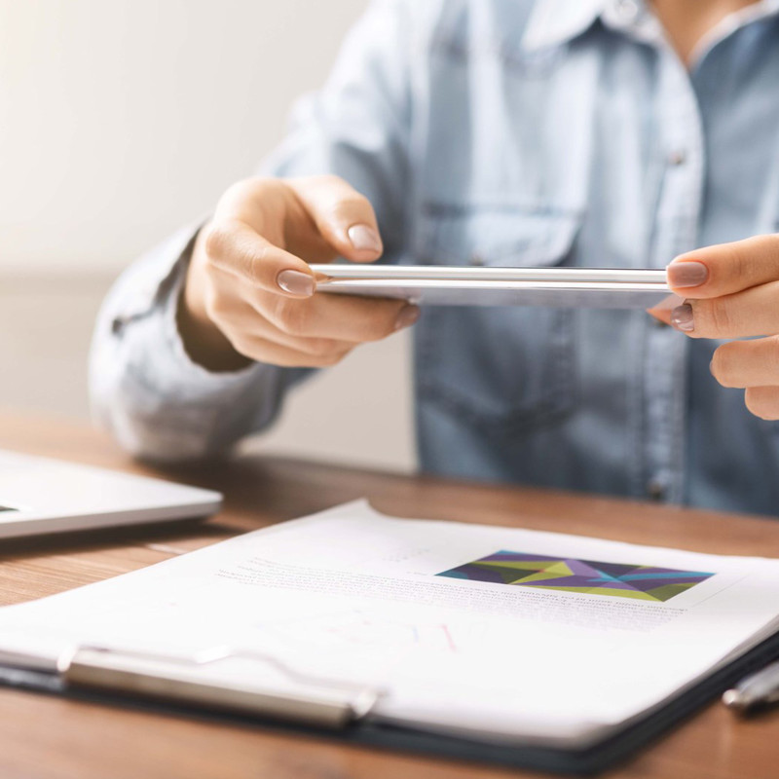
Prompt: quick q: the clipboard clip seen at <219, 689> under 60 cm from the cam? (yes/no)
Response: Yes

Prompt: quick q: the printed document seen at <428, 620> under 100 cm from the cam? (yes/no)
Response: Yes

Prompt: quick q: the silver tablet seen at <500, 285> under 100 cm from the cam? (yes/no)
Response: Yes

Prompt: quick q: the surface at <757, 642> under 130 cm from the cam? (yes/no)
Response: Yes

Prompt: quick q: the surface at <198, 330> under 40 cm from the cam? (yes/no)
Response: No

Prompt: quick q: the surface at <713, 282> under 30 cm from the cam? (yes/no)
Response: No

